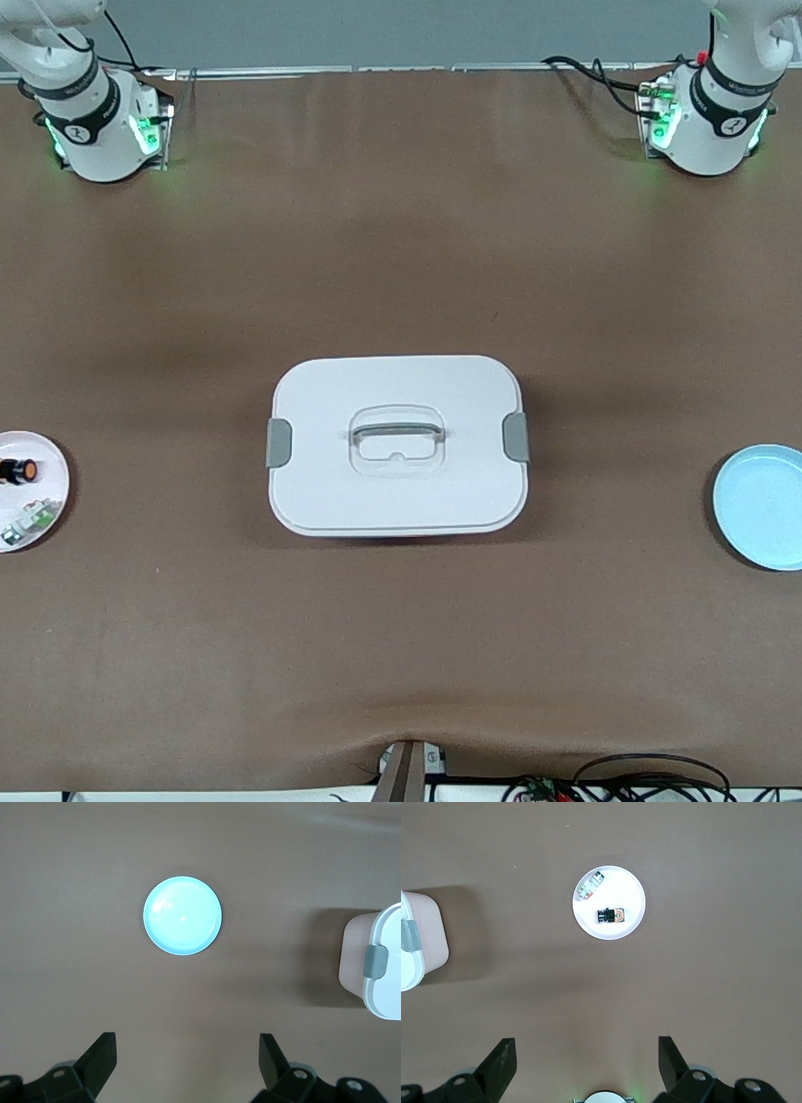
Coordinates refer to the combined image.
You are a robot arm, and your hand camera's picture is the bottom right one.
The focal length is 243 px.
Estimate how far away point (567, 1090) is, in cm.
73.9
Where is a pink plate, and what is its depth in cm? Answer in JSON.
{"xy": [627, 893], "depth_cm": 62.1}
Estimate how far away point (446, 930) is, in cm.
65.1
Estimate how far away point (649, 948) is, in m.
0.65
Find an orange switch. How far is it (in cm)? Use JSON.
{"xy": [610, 915], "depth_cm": 63.0}
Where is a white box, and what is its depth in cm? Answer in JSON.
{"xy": [420, 933], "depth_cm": 53.2}
